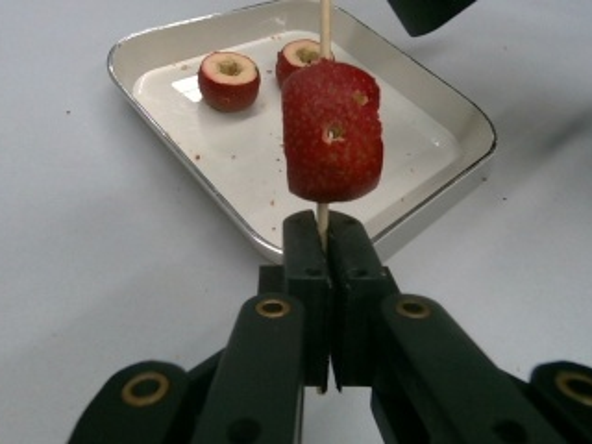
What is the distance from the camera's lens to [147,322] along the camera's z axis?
130mm

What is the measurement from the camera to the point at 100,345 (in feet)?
0.402

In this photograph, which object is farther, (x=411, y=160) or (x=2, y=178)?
(x=411, y=160)

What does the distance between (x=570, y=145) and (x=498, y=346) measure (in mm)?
159

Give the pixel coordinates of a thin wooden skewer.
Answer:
(326,23)

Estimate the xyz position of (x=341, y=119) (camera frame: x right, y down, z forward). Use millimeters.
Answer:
(9, -20, 77)

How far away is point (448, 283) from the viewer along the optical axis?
0.166 meters

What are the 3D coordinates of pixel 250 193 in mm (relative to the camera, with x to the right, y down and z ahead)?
(-19, -12, 168)

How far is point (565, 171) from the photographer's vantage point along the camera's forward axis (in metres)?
0.230

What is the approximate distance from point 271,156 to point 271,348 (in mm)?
132

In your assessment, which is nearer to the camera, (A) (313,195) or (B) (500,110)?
(A) (313,195)

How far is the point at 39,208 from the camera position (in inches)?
5.72

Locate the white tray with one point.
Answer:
(441, 182)

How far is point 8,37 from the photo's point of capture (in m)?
0.196

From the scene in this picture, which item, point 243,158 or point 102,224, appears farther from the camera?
point 243,158

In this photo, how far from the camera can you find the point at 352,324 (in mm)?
74

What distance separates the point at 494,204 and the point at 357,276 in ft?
0.502

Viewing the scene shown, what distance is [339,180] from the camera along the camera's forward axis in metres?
0.081

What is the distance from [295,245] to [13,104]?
161 millimetres
